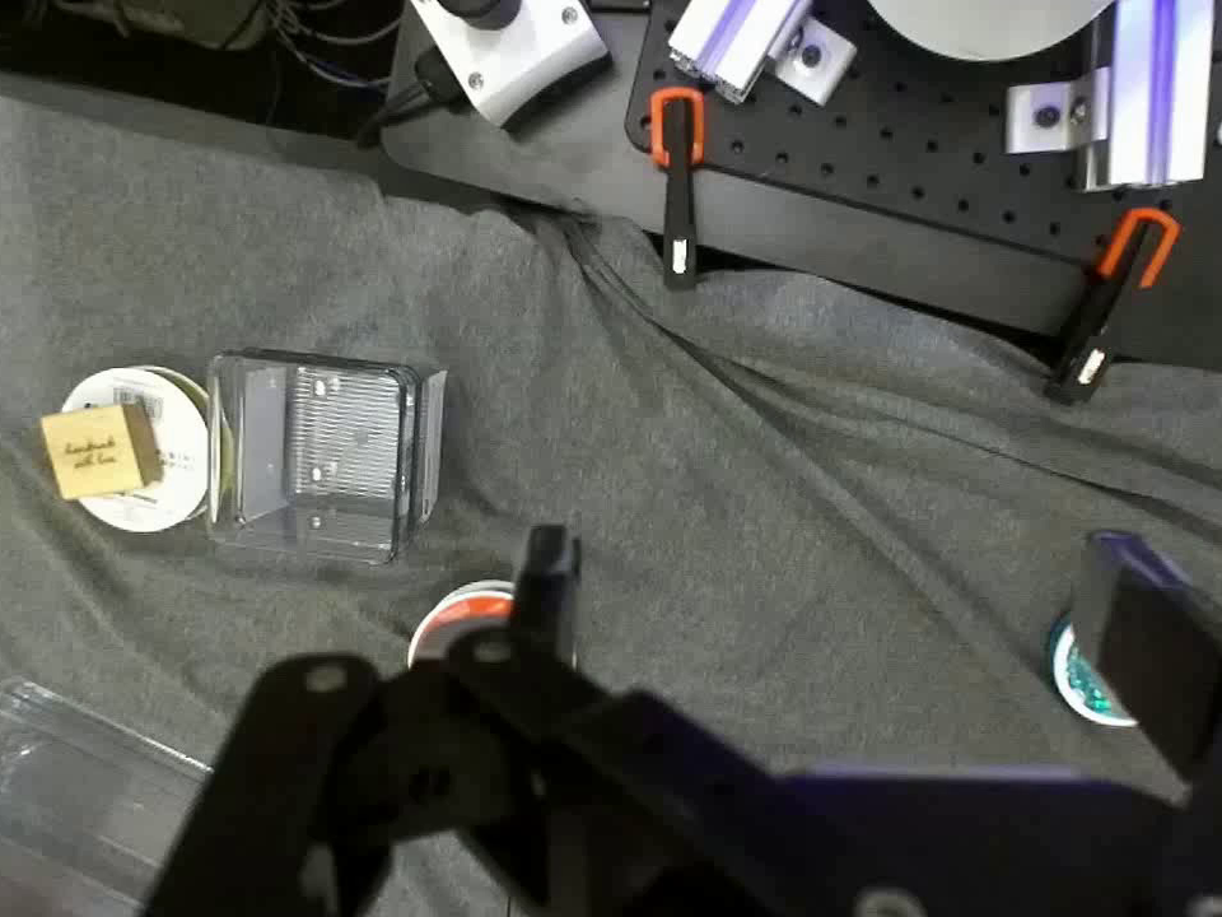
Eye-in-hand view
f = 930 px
[INFO] the wooden block width estimate: 6 cm.
